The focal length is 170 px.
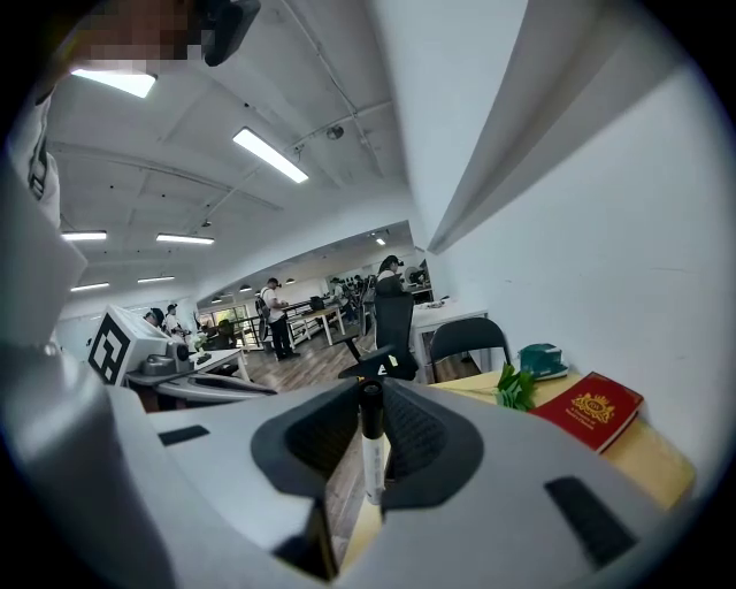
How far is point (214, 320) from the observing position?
462.2cm

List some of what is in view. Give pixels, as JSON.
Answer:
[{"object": "marker", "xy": [370, 461]}]

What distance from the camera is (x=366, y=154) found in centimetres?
253.8

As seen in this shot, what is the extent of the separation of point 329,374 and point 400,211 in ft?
10.133

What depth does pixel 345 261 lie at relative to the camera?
4.657m

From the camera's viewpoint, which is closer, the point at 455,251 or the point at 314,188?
the point at 455,251

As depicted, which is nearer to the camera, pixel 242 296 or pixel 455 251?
pixel 455 251

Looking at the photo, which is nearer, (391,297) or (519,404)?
(519,404)

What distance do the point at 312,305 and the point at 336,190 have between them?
112.68 inches

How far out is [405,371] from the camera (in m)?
1.214

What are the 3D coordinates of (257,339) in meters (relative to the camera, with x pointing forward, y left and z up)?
(4.494, 3.382, -1.347)

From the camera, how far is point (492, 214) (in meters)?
0.735

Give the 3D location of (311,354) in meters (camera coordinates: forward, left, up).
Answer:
(3.389, 1.261, -1.260)

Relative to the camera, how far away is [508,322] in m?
0.816

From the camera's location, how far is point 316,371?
258.9cm

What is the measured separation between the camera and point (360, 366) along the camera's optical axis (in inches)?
58.69

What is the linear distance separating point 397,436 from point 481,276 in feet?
4.329

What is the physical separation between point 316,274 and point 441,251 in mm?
3556
